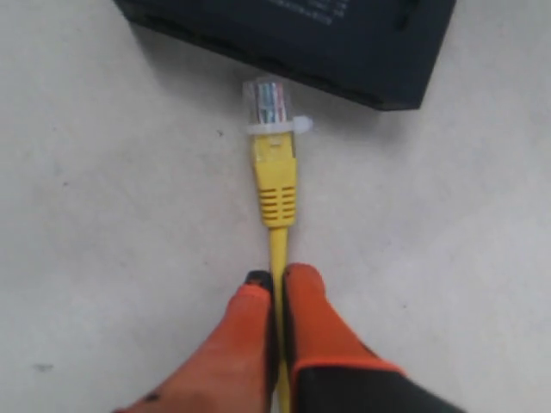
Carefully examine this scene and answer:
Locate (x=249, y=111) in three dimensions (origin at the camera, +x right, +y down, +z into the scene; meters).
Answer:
(-0.007, -0.022, 0.118)

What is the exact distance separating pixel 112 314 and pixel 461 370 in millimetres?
134

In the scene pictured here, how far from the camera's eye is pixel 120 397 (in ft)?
0.461

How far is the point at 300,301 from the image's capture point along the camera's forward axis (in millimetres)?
95

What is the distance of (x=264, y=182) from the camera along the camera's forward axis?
0.388 feet

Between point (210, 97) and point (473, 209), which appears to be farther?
point (473, 209)

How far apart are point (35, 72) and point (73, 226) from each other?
4.5cm

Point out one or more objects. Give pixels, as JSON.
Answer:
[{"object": "yellow ethernet cable", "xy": [277, 249]}, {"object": "clear plug", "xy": [269, 103]}]

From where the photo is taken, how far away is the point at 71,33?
121 millimetres

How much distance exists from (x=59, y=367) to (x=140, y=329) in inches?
1.06

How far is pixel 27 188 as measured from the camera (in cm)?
12.5

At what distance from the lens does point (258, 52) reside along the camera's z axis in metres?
0.111

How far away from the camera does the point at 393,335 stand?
0.527 ft

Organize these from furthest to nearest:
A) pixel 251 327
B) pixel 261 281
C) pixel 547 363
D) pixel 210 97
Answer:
pixel 547 363 > pixel 210 97 > pixel 261 281 > pixel 251 327

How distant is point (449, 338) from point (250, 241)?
0.090 meters

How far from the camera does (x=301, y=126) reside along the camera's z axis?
12.5cm

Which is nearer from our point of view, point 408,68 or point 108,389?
point 408,68

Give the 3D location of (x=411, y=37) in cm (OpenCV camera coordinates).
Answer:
(3.6, -4.0, 11.2)
